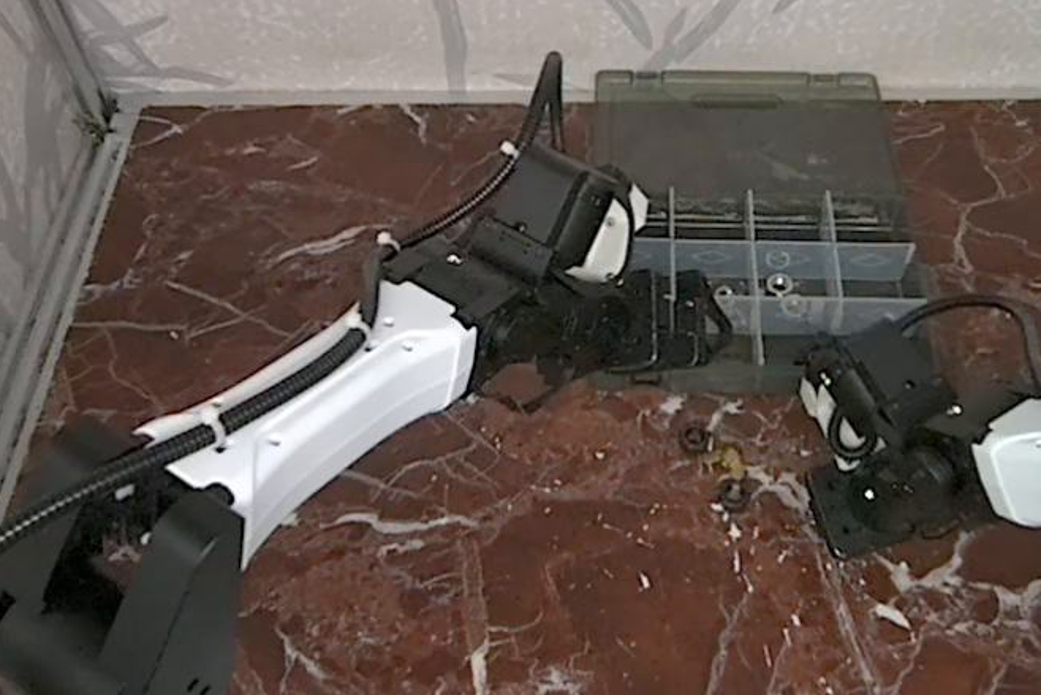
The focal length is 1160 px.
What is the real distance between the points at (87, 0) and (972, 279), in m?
0.915
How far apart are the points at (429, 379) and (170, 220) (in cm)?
64.4
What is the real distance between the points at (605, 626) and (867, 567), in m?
0.212
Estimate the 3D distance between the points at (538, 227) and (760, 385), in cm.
39.0
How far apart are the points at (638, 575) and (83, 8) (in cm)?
79.2
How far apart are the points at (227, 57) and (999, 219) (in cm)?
81.4
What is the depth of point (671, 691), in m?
0.859
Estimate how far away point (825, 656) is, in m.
0.875
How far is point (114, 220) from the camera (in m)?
1.149
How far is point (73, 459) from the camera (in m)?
0.479
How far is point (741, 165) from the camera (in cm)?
119.9
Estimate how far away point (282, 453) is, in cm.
51.0
